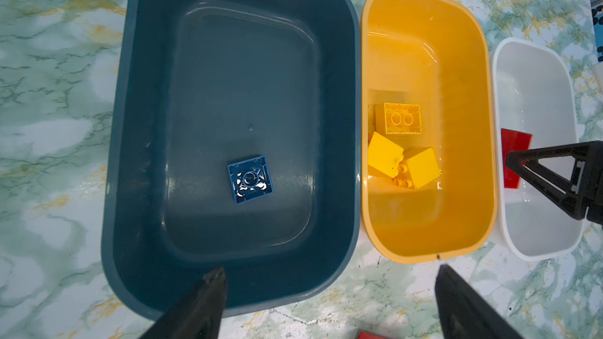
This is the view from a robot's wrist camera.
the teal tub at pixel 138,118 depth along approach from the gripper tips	10 cm
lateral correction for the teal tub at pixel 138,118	left
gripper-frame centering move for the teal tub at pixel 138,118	left 13 cm and up 2 cm
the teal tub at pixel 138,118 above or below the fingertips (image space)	above
